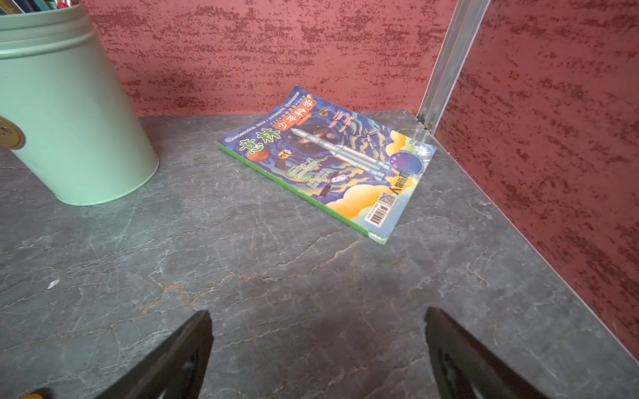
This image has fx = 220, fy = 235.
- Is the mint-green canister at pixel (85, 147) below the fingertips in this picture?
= no
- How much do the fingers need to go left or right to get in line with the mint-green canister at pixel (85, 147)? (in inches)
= 9 to the left
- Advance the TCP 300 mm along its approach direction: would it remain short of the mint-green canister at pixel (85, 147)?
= no
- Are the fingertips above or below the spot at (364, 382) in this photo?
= above
